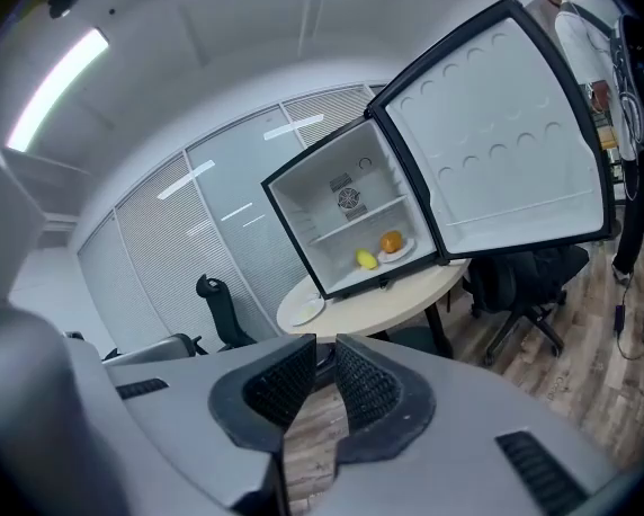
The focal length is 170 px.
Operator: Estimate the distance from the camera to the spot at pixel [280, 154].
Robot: 1495 mm
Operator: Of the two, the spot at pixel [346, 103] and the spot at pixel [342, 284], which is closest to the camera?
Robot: the spot at pixel [342, 284]
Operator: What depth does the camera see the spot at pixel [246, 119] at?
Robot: 1398 mm
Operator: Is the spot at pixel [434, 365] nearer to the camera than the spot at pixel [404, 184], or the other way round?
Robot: the spot at pixel [434, 365]
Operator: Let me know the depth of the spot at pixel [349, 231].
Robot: 697 mm
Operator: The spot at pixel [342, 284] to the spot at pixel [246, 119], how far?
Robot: 1948 mm
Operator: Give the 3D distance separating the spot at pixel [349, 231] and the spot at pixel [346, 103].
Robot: 1890 mm
